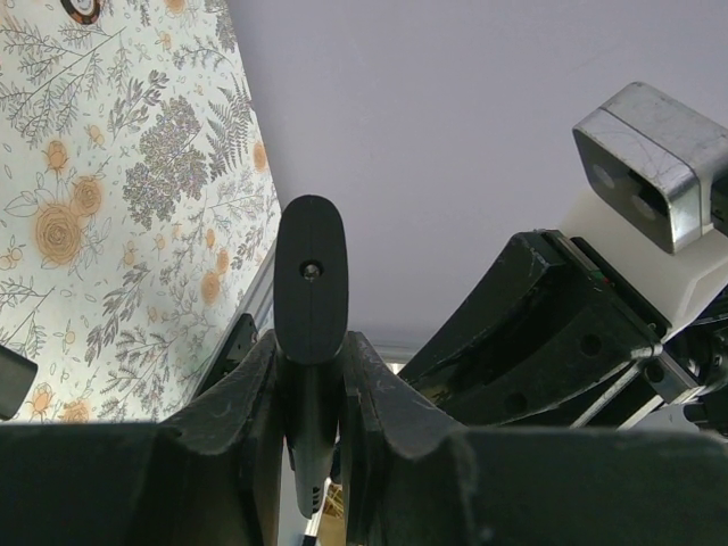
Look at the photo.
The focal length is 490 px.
1. Tell me the distance from the camera to the spot at (469, 107).
Looking through the camera, the spot at (469, 107) is about 0.632 m away.
2. Tell me the distance from the camera to the spot at (422, 63).
Looking through the camera, the spot at (422, 63) is about 0.608 m away.
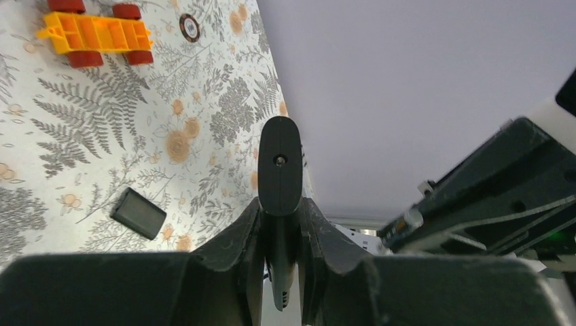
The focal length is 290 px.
3. Tell me the distance from the camera to the spot at (111, 25).
Looking through the camera, the spot at (111, 25) is about 0.301 m away.
4. Tell me the distance from the camera to the spot at (324, 75).
Looking through the camera, the spot at (324, 75) is about 0.699 m away.
